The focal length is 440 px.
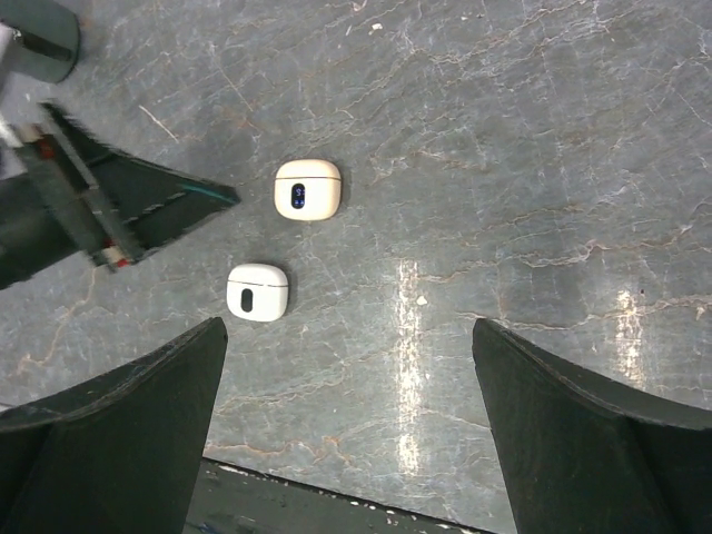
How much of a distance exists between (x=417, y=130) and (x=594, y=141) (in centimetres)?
11.2

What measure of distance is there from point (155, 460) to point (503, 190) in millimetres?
249

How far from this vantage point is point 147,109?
42.4 cm

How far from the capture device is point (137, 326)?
430mm

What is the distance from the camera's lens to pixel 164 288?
1.356 feet

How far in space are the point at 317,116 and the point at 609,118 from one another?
0.201 metres

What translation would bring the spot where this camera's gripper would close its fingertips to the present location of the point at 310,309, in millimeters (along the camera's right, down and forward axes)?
(-32, 12, 193)

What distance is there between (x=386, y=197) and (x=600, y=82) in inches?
5.84

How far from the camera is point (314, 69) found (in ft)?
1.119

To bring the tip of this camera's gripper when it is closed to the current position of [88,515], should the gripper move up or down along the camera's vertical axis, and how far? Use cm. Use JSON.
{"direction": "down", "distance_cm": 2.1}

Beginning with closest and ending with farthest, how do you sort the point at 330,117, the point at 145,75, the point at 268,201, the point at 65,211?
the point at 65,211 < the point at 330,117 < the point at 268,201 < the point at 145,75

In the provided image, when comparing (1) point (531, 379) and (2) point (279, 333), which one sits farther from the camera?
(2) point (279, 333)

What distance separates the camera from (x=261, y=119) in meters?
0.363

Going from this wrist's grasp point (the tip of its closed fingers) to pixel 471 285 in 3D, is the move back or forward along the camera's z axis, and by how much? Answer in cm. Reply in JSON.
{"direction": "forward", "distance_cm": 14.0}

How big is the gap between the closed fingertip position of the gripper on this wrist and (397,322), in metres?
0.166

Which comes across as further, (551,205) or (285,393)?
(285,393)

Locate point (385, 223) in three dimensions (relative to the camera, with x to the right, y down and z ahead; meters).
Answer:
(0.023, -0.032, 0.315)

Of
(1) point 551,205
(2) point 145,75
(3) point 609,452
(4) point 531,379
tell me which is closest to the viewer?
(3) point 609,452

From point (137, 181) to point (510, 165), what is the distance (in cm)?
23.2

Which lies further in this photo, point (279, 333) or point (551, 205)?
point (279, 333)

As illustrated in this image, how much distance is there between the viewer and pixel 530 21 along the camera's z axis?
0.272m

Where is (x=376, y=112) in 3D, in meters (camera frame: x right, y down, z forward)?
(0.016, -0.114, 0.318)

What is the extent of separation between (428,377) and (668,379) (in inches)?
5.46

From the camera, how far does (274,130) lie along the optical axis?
358 mm

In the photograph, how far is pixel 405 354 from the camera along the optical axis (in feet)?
1.012

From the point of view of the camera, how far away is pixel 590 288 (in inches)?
10.15

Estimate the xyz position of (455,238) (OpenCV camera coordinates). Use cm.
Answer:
(6.8, -2.0, 29.3)
